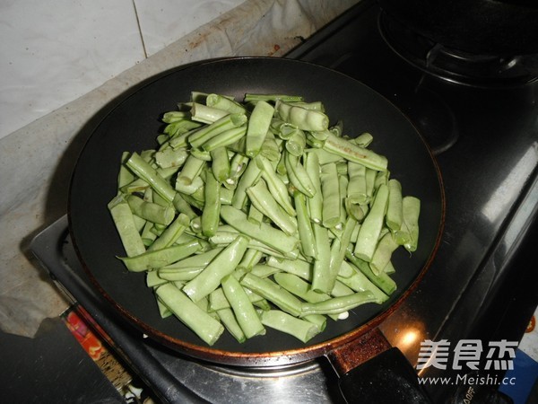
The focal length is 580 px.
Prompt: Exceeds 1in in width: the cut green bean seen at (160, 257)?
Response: No

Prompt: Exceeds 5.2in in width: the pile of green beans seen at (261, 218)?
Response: Yes

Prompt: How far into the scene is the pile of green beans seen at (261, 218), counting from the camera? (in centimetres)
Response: About 41.7cm

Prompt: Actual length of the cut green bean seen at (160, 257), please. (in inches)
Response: About 2.2in

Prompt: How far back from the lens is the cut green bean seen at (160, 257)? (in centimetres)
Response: About 41.1cm

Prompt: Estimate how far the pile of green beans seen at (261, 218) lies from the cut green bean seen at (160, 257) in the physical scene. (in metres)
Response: About 0.076m

